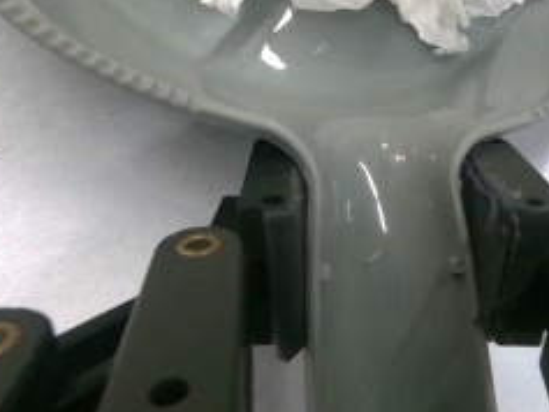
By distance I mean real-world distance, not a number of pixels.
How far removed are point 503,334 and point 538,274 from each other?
0.49 inches

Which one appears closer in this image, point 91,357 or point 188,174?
point 91,357

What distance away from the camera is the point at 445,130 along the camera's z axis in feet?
0.325

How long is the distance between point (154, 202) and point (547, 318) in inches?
3.17

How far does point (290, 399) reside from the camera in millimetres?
108

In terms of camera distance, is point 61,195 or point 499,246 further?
point 61,195

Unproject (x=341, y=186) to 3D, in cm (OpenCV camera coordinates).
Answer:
(1.3, -0.4, 9.3)

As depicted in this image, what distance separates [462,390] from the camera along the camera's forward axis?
0.076m

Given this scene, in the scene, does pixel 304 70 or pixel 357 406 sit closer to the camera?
pixel 357 406

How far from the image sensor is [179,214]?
11.2 cm

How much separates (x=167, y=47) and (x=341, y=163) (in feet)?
0.152

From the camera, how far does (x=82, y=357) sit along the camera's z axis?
72mm

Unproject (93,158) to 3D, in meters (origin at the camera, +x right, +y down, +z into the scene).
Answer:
(-0.037, -0.010, 0.112)

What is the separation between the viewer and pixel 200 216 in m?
0.112

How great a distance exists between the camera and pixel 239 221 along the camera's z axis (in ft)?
0.264

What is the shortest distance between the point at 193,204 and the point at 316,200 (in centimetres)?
3.4

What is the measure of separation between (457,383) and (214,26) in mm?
88

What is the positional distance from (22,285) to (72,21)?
0.052 m

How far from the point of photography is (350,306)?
0.275 ft

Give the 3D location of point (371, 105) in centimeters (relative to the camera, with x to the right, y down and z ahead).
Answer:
(2.2, -2.3, 11.2)

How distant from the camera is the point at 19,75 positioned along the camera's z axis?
0.373 feet
